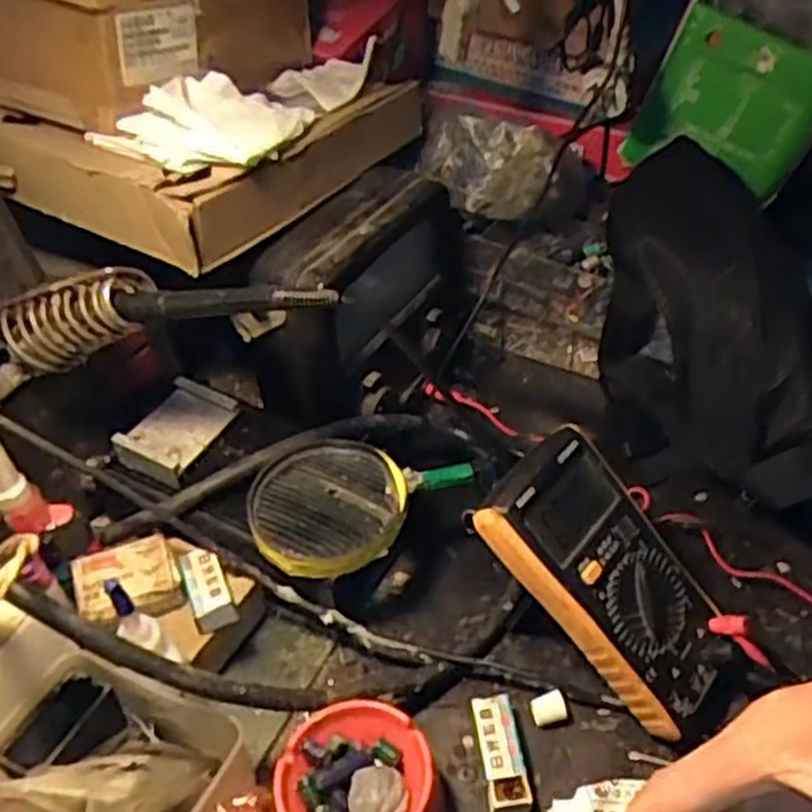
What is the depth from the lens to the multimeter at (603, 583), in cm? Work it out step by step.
Edges: (512, 467), (723, 720)
Real size parallel to the image plane ≈ 18.6 cm
Size in pixels = √((723 - 512)² + (720 - 467)²) = 329 px
Focal length ≈ 840 px
Distance = focal length × real size / size in pixels = 840 × 18.6 / 329 = 47.5 cm
